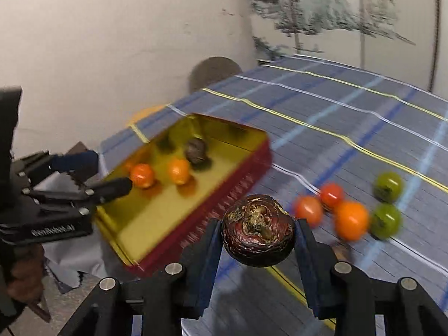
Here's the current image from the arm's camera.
The estimated depth of the dark brown fruit seen at (258, 234) from the camera is 10 centimeters.
The real-world width of the dark brown fruit seen at (258, 234) is close to 4 centimeters.
The distance between the camera and the tray seen at (141, 230) comes out to 27 centimeters.
